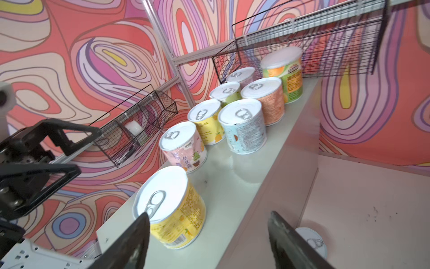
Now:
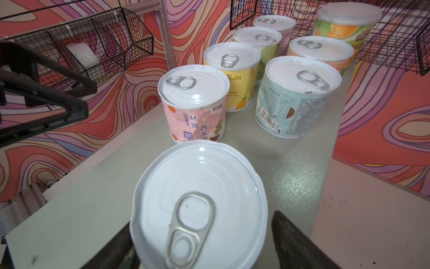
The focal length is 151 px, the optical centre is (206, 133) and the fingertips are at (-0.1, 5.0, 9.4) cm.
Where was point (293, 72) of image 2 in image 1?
[234, 112]
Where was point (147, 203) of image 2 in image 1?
[140, 199]
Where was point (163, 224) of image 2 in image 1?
[144, 205]
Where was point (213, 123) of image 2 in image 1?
[189, 154]
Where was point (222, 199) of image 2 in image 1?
[169, 190]
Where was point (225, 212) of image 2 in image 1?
[169, 195]
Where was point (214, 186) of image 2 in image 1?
[167, 186]
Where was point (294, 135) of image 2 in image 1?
[249, 150]
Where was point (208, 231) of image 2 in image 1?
[160, 204]
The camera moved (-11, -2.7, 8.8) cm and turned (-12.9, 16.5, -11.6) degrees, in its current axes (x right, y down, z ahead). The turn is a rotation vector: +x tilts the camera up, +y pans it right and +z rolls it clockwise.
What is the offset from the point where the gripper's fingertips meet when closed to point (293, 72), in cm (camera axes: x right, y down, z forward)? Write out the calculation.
In image 1: (234, 112)
Lens distortion: small
With the camera's turn undone = (234, 112) rotated by (12.9, -16.5, 11.6) degrees = (198, 78)
Shift in x = 198 - 293 = -95 px
Pixels from centre = 198 - 206 = -8 px
Depth = (focal length * move right - pixels from centre * move ahead) / shift = (151 * (-11) - (-8) * 8.8) / (-95) = (-1661 - (-70.4)) / (-95) = -1590.6 / (-95) = 16.7 cm
Right of the camera ≈ 9.8 cm
Down from the camera ≈ -6.4 cm
From the fingertips = (right, down, depth) - fingertips = (9.8, -6.4, 16.7) - (-0.1, 5.0, 9.4) = (9.9, -11.4, 7.3) cm
Between the fingers? no
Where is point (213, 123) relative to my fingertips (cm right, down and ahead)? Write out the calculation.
In image 1: (189, 154)
Lens distortion: small
With the camera's turn undone = (189, 154) rotated by (12.9, -16.5, 11.6) degrees = (142, 111)
Shift in x = 142 - 213 = -71 px
Pixels from centre = 142 - 206 = -64 px
Depth = (focal length * move right - pixels from centre * move ahead) / shift = (151 * (-11) - (-64) * 8.8) / (-71) = (-1661 - (-563.2)) / (-71) = -1097.8 / (-71) = 15.5 cm
Right of the camera = (x - centre x) * depth / focal length = (213 - 206) * 15.5 / 151 = 0.7 cm
Down from the camera = (y - centre y) * depth / focal length = (123 - 133) * 15.5 / 151 = -1.0 cm
From the fingertips = (right, down, depth) - fingertips = (0.7, -1.0, 15.5) - (-0.1, 5.0, 9.4) = (0.8, -6.0, 6.1) cm
Between the fingers? no
